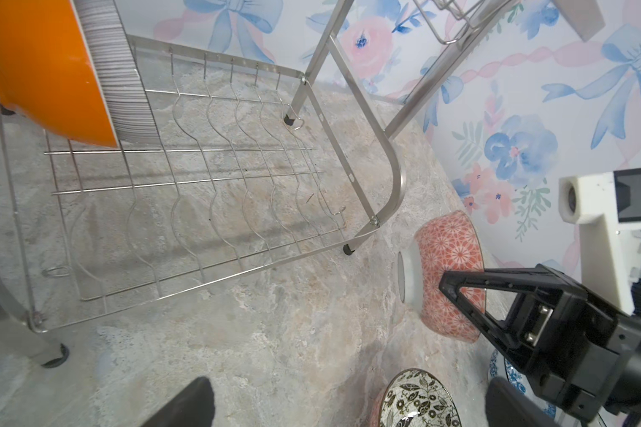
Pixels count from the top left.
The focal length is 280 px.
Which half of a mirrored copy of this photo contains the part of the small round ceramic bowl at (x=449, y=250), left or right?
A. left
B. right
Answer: A
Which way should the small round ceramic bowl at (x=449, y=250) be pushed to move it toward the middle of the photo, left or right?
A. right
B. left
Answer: B
